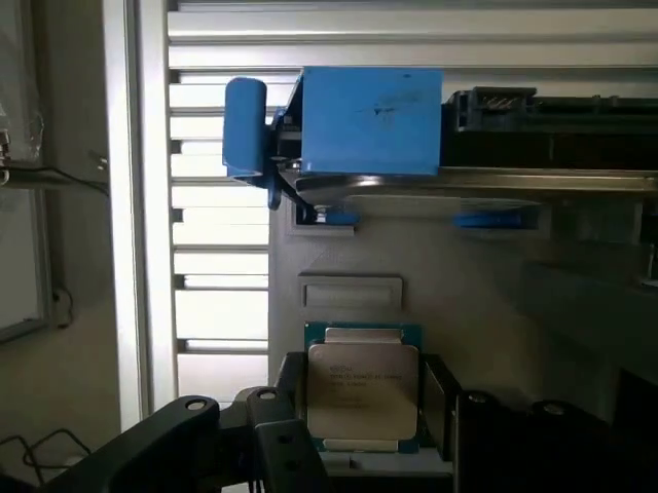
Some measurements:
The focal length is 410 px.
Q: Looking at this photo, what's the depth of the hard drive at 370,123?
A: about 7.5 cm
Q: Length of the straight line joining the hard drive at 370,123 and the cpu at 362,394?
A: about 9.6 cm
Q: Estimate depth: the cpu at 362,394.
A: about 13.7 cm
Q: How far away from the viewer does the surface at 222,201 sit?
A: about 23.9 cm
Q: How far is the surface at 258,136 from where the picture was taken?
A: about 7.2 cm
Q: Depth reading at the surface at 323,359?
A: about 13.9 cm
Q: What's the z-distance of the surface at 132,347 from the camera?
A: about 24.5 cm
